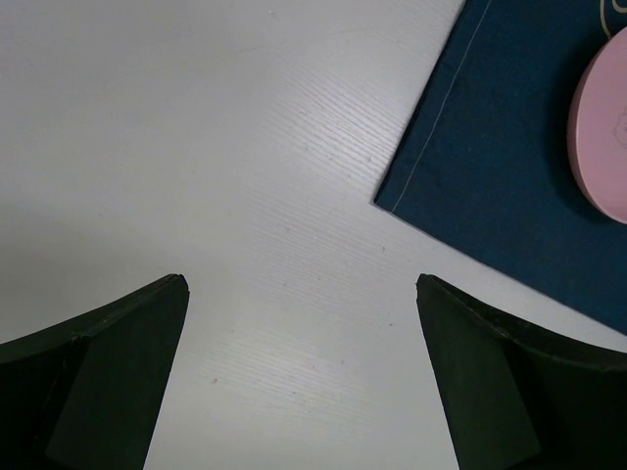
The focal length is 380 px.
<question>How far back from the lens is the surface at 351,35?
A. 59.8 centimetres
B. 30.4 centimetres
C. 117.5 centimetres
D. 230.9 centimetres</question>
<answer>B. 30.4 centimetres</answer>
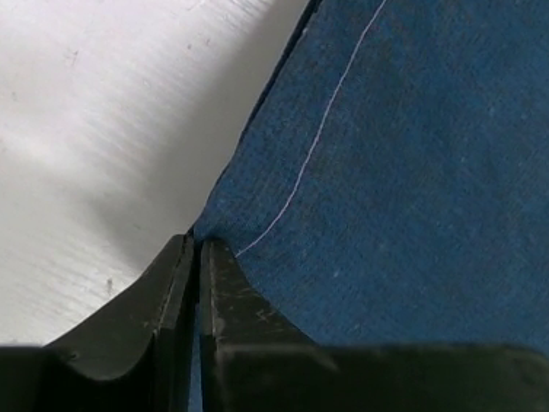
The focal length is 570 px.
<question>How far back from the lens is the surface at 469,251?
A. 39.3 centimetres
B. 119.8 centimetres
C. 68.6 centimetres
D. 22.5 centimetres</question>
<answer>D. 22.5 centimetres</answer>
